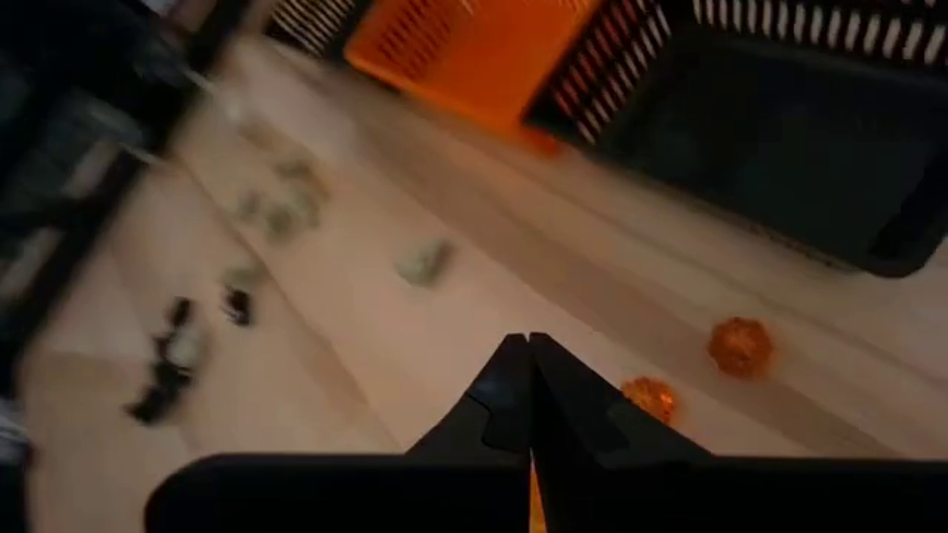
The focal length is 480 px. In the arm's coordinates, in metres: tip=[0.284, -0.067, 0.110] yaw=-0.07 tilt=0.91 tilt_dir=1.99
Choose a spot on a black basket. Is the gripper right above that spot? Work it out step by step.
Black basket: at (768, 101)
Spot straight below the gripper: (649, 410)
Offset right in the image ~ 0.073 m
Offset up in the image ~ 0.130 m
Image right, in the arm's axes = (cos(yaw), sin(yaw)) = (cos(-0.07), sin(-0.07)) = (0.998, -0.070)
Image up, in the arm's axes = (-sin(yaw), cos(yaw)) = (0.070, 0.998)
Move = offset right * image right + offset up * image up = 0.073 * (0.998, -0.070) + 0.130 * (0.070, 0.998) = (0.082, 0.125) m
Target = tip + move = (0.284, -0.067) + (0.082, 0.125) = (0.366, 0.058) m
Distance to move = sqrt(0.082**2 + 0.125**2) = 0.149 m
Lined up (within 0.02 m)? 0.149 >= 0.02, so no
